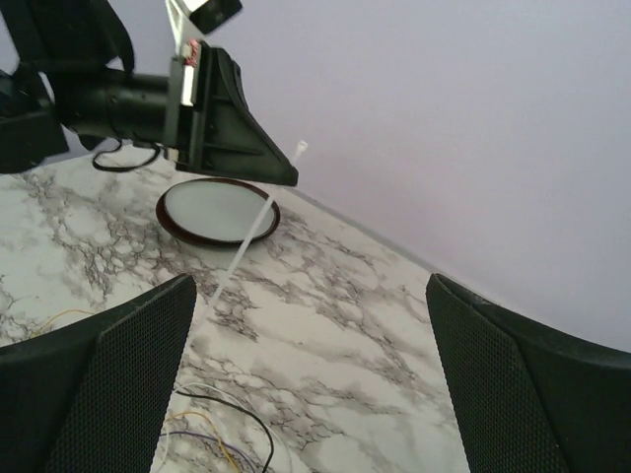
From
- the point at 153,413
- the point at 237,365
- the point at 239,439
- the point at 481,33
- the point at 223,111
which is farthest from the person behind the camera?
the point at 481,33

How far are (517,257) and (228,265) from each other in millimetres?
461

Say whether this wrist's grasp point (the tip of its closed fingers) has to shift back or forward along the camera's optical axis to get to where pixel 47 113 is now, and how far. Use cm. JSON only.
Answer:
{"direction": "forward", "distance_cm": 14.5}

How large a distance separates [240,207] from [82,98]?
376 millimetres

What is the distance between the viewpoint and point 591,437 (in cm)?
6.4

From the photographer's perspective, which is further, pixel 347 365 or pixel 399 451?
pixel 347 365

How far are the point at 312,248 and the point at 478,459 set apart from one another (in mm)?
562

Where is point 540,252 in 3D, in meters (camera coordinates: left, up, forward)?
(-0.349, -0.022, 0.600)

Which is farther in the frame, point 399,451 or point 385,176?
point 385,176

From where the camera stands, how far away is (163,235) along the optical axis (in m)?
0.62

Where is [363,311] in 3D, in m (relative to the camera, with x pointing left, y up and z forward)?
(-0.067, -0.108, 0.569)

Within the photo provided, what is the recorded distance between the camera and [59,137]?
12.10 inches

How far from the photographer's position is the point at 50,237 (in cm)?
56.2

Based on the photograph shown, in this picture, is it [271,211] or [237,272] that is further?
[271,211]

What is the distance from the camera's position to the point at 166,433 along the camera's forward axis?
1.252 feet

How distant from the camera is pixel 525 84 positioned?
1.723 feet

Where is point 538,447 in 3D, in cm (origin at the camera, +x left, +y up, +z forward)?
(-4.5, -4.3, 7.8)

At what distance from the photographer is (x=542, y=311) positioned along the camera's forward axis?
0.63 m

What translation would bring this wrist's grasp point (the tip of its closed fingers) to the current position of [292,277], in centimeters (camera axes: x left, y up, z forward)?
(3.3, -4.2, 44.9)

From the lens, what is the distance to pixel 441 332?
0.14 meters

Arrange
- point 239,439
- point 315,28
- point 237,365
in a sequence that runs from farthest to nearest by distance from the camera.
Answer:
point 315,28
point 237,365
point 239,439

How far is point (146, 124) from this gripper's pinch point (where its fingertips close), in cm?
23.8

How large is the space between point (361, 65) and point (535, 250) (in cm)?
41.4

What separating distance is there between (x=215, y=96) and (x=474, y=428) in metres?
0.29

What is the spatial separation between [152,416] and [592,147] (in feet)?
1.97

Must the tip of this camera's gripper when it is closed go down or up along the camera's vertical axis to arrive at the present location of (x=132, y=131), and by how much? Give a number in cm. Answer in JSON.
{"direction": "up", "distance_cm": 10.7}

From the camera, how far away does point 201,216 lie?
0.64 meters
